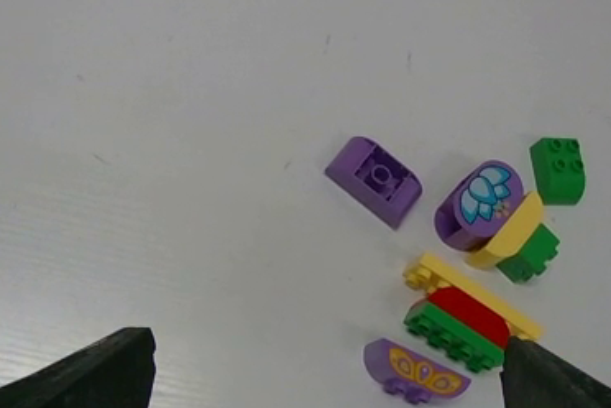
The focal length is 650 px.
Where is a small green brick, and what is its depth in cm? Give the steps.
Location: (559, 171)
Edges: (552, 138), (566, 204)
Apparent size = sqrt((566 - 552)**2 + (204 - 138)**2) = 67 px
True size ~ 5.0 cm
Distance = focal length * true size / apparent size = 650 * 5.0 / 67 = 48.5 cm
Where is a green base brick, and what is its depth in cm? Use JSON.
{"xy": [445, 334], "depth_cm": 40.3}
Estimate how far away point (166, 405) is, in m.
0.369
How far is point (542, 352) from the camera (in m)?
0.127
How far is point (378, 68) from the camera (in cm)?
47.3
